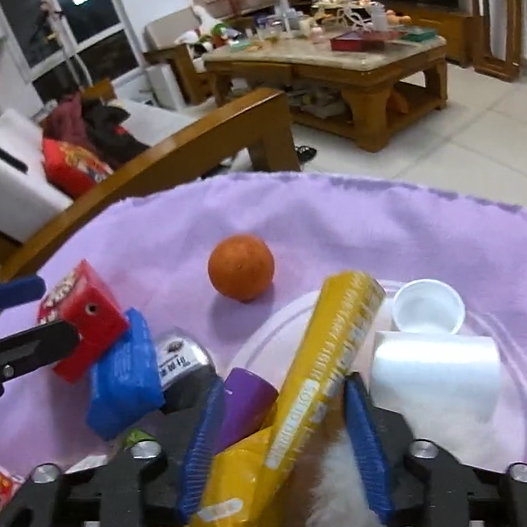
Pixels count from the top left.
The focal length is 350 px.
Prompt: How wide is the orange ball, so I know how far to open the claw?
Response: 3.9 centimeters

Prompt: Tell me the distance between the wooden sofa armrest seen at column 257, row 121 and the orange ball seen at column 242, row 263.
Response: 71.1 centimeters

